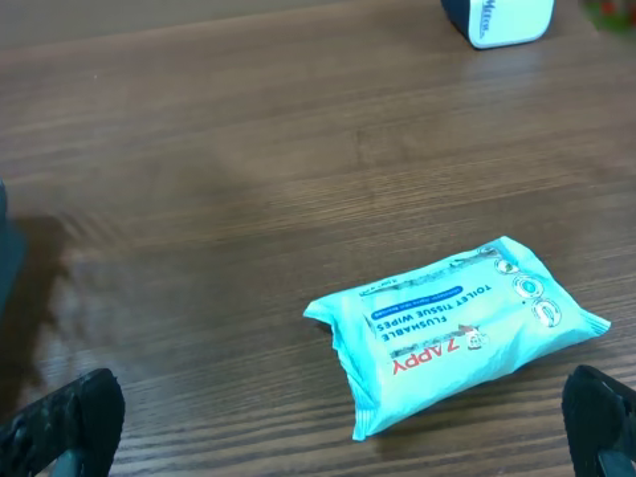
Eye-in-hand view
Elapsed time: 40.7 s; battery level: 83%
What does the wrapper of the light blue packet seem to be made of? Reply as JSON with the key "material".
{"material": "plastic film"}

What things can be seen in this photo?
A light blue pack of Zappy wipes, a partly visible white and dark blue object, a blurry red and green object, a dark teal object at the left edge and black gripper fingers are on or above a brown tabletop.

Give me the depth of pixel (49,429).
around 2.9 in

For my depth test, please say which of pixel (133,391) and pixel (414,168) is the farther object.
pixel (414,168)

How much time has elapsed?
The elapsed time is 40.7 s.

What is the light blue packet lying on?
A brown tabletop

